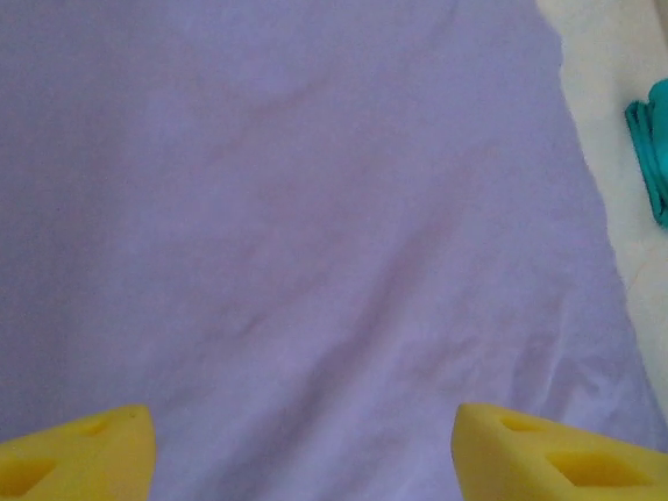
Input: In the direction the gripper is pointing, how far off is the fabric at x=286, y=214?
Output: ~6.0 in
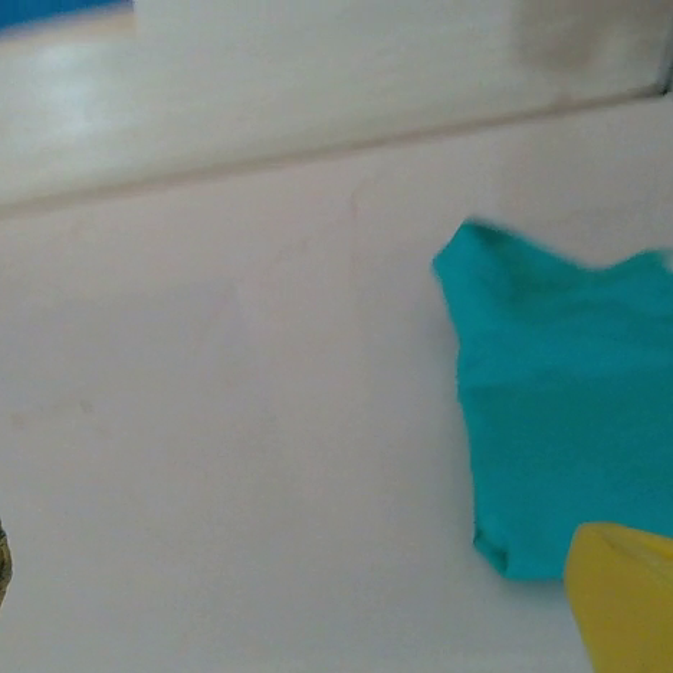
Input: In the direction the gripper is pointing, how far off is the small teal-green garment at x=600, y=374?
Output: ~4.9 in
